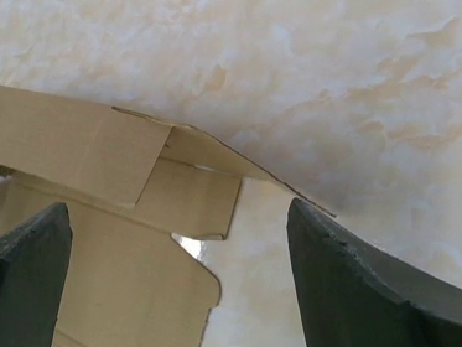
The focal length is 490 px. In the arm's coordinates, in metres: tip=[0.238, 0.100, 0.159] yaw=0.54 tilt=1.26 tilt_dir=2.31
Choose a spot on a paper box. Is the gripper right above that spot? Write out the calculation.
Paper box: pixel (140, 179)
Going straight down, the gripper lands at: (320, 257)
Gap right in the image ≈ -0.056 m
Gap up in the image ≈ 0.030 m
Image right, in the arm's axes = (cos(yaw), sin(yaw)) = (cos(0.54), sin(0.54)) = (0.858, 0.514)
Image up, in the arm's axes = (-sin(yaw), cos(yaw)) = (-0.514, 0.858)
Move = gap right · image right + gap up · image up = -0.056 · (0.858, 0.514) + 0.030 · (-0.514, 0.858) = (-0.063, -0.003) m
New position = tip + move = (0.238, 0.100) + (-0.063, -0.003) = (0.175, 0.097) m
Length of the move = √((-0.063)² + (-0.003)²) = 0.063 m
Lined up (within 0.02 m)? 0.063 ≥ 0.02, so no
